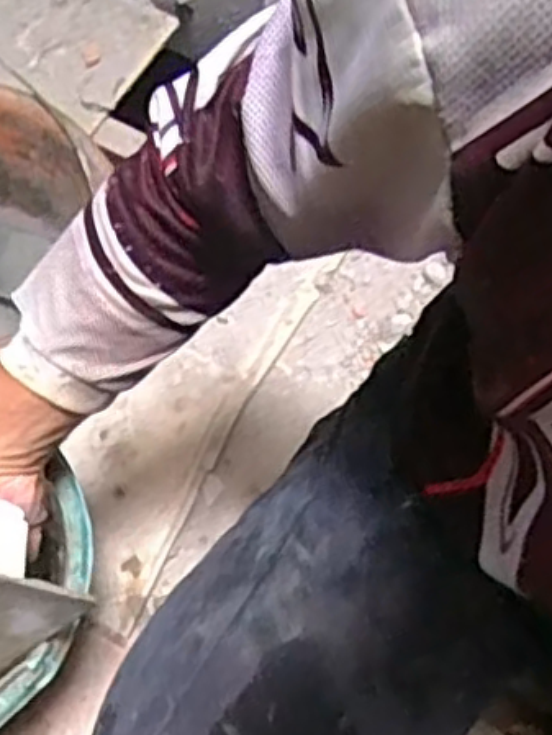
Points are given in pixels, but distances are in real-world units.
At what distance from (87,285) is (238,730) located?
0.835ft

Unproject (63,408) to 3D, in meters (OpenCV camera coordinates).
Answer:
(-0.127, 0.025, 0.557)

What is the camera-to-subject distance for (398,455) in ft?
1.86

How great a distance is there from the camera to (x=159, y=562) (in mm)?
822

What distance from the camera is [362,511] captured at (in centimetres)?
55.3

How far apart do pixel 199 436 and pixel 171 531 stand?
95 millimetres

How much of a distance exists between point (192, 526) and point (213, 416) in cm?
10.7

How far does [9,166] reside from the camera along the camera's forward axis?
34.94 inches

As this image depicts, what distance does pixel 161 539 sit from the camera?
0.82 metres

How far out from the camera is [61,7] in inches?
43.92

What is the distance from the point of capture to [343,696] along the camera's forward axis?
0.51m

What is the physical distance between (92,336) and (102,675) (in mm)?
367

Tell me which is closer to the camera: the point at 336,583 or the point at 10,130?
the point at 336,583

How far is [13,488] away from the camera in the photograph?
1.904 feet

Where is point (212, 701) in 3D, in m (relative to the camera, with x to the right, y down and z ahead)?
(-0.035, 0.183, 0.498)

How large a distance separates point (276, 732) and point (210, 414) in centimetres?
42.6

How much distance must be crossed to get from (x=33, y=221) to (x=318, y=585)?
536mm

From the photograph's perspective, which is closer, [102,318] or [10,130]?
[102,318]

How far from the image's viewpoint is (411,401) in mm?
585

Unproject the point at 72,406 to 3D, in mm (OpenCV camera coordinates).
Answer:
(-121, 24, 556)
